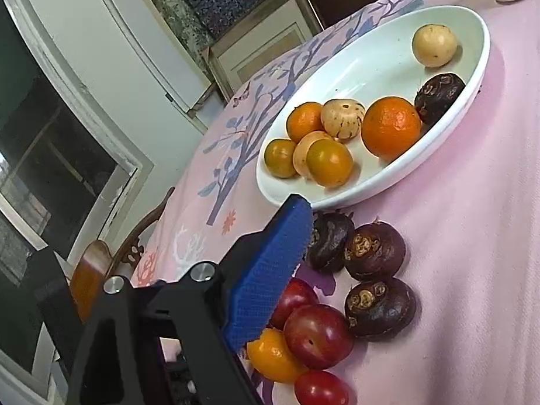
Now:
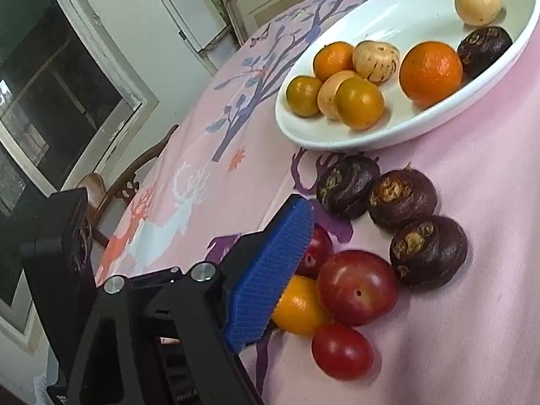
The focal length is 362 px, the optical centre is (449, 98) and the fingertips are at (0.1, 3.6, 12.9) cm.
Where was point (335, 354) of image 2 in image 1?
[315, 395]
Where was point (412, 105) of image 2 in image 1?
[378, 160]
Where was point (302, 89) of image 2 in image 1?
[278, 152]
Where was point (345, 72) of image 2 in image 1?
[315, 132]
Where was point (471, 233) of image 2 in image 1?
[437, 279]
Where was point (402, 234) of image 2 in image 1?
[357, 290]
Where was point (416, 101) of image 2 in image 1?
[380, 157]
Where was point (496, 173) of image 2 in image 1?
[459, 218]
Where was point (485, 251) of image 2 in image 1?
[452, 293]
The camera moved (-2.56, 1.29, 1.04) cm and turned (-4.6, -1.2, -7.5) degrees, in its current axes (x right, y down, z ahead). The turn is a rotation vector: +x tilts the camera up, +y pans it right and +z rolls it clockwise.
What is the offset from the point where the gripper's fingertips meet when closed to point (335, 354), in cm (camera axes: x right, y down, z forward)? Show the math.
Same point in image 1: (315, 395)
Lens distortion: too large to triangulate
Depth by eye ~ 13.2 cm
Right of the camera ~ -5.4 cm
Down from the camera ~ 12.0 cm
From the fingertips = (right, down, depth) - fingertips = (-5.4, 12.0, 13.2) - (0.1, 3.6, 12.9) = (-5.5, 8.4, 0.3) cm
Between the fingers? no
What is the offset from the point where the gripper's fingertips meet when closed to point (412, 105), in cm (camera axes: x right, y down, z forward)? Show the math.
Same point in image 1: (378, 160)
Lens distortion: small
Without the rotation = (378, 160) rotated by (4.6, 1.2, 7.5) degrees = (381, 121)
Disparity in x = 381 - 412 = -31 px
Pixels from centre = 381 - 449 = -68 px
Depth = (focal length * move right - pixels from centre * move ahead) / disparity = (362 * (-2.56) - (-68) * 1.04) / (-31) = (-926.72 - (-70.72)) / (-31) = -856 / (-31) = 27.6 cm
Right of the camera = (x - centre x) * depth / focal length = (412 - 449) * 27.6 / 362 = -2.8 cm
Down from the camera = (y - centre y) * depth / focal length = (105 - 98) * 27.6 / 362 = 0.5 cm
From the fingertips = (right, down, depth) - fingertips = (-2.8, 0.5, 27.6) - (0.1, 3.6, 12.9) = (-2.9, -3.1, 14.7) cm
Between the fingers? no
